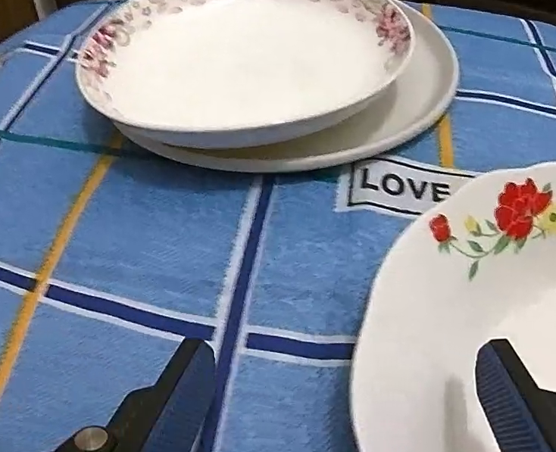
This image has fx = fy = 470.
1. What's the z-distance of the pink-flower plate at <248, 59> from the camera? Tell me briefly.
0.250 m.
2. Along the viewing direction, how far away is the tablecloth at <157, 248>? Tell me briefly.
0.179 m, roughly.
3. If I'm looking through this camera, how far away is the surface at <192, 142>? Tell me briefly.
Depth: 0.182 m.
